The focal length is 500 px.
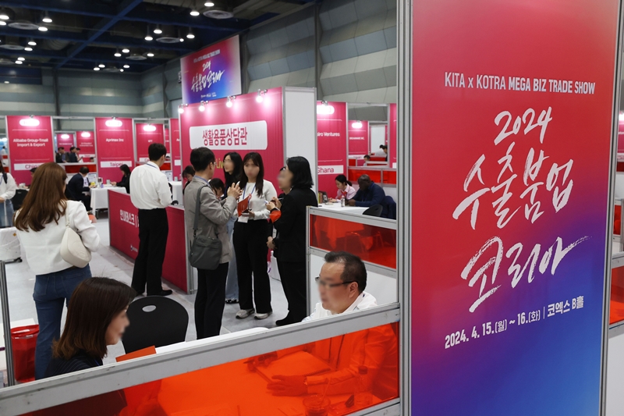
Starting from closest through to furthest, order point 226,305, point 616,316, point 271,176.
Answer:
point 616,316, point 226,305, point 271,176

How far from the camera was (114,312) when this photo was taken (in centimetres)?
162

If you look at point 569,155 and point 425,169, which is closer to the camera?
point 425,169

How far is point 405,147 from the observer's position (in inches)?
60.6

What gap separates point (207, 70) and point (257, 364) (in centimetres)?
1590

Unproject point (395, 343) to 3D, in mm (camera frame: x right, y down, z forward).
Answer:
(280, 450, 1678)

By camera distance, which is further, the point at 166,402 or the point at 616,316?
the point at 616,316

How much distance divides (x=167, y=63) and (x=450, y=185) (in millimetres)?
19970

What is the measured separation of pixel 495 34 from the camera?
5.56ft

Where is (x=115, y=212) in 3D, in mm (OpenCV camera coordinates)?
(-2976, 71, 7625)

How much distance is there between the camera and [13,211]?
801cm

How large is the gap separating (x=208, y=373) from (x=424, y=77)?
1062mm

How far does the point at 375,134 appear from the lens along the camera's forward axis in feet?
54.7

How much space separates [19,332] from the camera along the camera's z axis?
118 inches

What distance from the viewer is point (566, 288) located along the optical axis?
2.00m

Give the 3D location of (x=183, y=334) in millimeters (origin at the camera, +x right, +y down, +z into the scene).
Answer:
(-636, 626, 2490)

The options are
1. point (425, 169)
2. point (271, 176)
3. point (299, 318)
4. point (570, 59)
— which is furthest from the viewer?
point (271, 176)

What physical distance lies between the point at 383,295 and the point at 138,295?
3161 millimetres

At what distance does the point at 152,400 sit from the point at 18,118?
11.4m

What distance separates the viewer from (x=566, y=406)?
6.77 feet

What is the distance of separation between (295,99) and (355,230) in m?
3.32

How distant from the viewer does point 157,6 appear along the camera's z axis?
1296 cm

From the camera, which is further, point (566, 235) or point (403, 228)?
point (566, 235)
